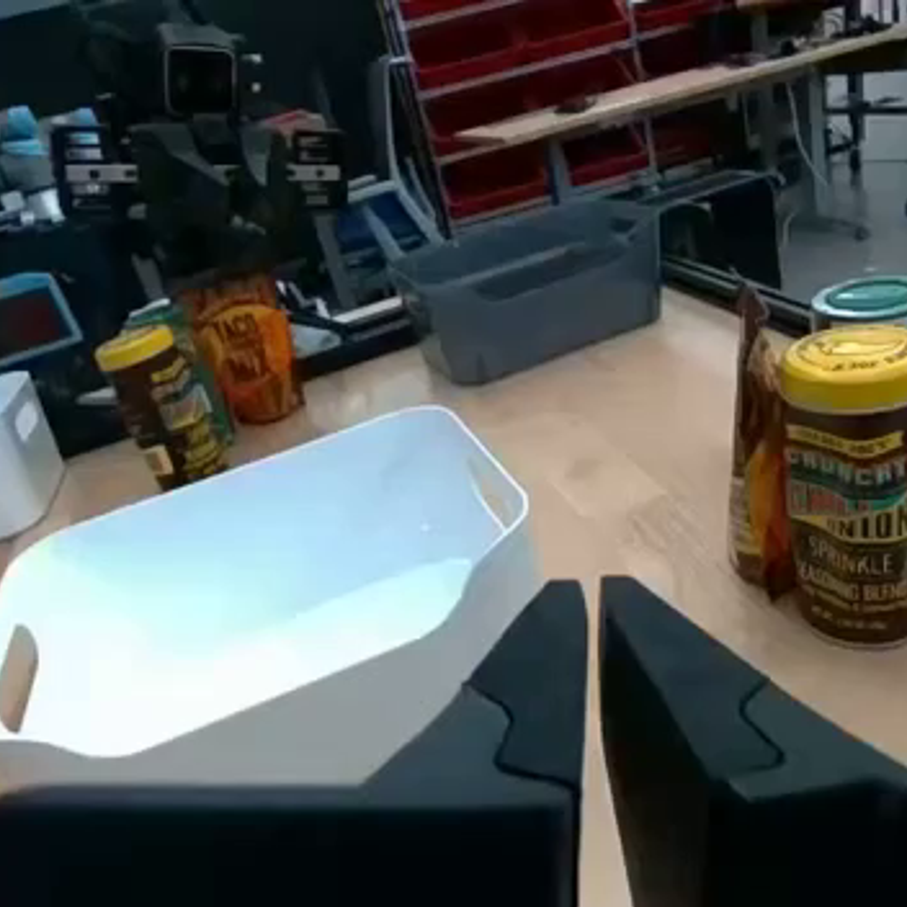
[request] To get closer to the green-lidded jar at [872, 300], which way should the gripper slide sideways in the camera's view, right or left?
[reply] Right
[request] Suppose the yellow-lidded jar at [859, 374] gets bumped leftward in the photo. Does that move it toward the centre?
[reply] Yes
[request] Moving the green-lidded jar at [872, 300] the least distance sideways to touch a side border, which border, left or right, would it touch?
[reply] Right
